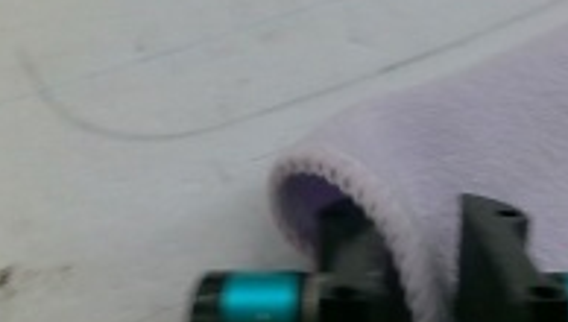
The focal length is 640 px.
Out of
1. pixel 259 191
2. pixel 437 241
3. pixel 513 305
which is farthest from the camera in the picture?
pixel 259 191

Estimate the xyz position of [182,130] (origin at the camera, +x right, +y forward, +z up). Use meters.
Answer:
(-0.020, 0.133, 0.006)

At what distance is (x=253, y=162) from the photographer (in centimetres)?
12.9

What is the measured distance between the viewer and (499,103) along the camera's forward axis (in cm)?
13.9

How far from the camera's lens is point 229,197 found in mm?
124

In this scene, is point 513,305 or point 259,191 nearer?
point 513,305

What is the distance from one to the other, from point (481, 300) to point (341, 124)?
5.0cm

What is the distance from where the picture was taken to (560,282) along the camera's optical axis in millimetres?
77

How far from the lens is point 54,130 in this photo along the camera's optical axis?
133 millimetres

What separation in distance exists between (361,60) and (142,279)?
0.070 meters

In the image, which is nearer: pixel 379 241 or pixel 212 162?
pixel 379 241

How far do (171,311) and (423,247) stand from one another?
4.5 cm

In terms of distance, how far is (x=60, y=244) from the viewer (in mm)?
117

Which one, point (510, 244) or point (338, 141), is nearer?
point (510, 244)

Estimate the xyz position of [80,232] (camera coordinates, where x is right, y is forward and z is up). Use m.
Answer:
(-0.036, 0.118, -0.013)

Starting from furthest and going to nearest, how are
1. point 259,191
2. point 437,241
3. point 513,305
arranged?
point 259,191 > point 437,241 > point 513,305

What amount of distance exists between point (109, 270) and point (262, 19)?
2.81 inches

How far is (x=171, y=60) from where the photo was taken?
145 millimetres

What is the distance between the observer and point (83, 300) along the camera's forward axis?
110mm

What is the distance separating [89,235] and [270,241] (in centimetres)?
3.6

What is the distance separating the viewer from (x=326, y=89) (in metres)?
0.142

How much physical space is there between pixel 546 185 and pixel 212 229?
2.67 inches

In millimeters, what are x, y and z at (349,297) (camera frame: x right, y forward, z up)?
(8, 73, -16)
